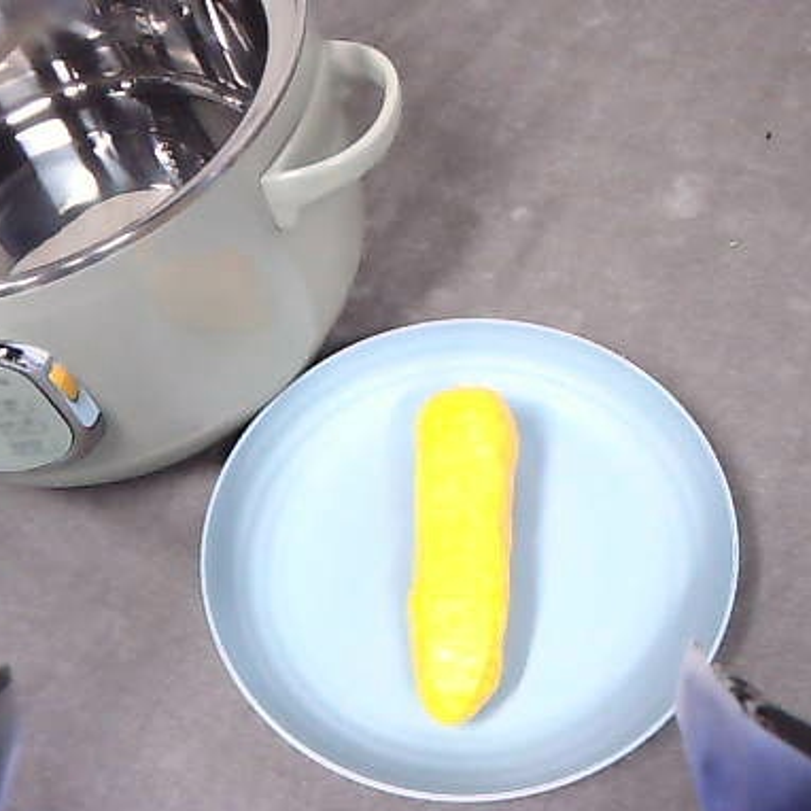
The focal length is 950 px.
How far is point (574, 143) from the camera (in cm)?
48.0
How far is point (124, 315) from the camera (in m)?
0.33
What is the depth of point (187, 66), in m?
0.44
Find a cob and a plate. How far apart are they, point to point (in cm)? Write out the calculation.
Cob: pixel (461, 553), depth: about 34.5 cm
Plate: pixel (298, 640), depth: about 37.1 cm
Difference in the image plane: about 7.0 cm
Depth difference = 37.1 - 34.5 = 2.6 cm
Distance = sqrt(difference in the image plane^2 + depth difference^2) = sqrt(7.0^2 + 2.6^2) = 7.5 cm
